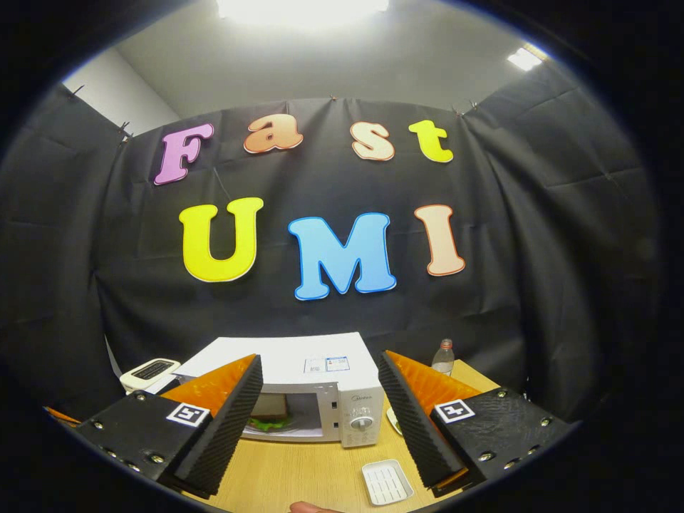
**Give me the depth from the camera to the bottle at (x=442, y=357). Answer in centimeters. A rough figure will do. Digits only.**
50

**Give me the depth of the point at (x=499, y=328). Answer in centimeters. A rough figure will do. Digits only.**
75

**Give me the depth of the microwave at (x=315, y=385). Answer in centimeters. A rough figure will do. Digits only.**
33

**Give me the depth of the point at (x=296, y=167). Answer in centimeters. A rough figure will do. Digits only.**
73

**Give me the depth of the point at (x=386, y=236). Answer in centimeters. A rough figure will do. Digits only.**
78

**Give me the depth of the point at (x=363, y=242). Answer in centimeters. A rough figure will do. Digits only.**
76

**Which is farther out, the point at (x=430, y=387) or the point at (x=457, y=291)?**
point at (x=457, y=291)

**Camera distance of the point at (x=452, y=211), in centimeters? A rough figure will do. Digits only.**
82

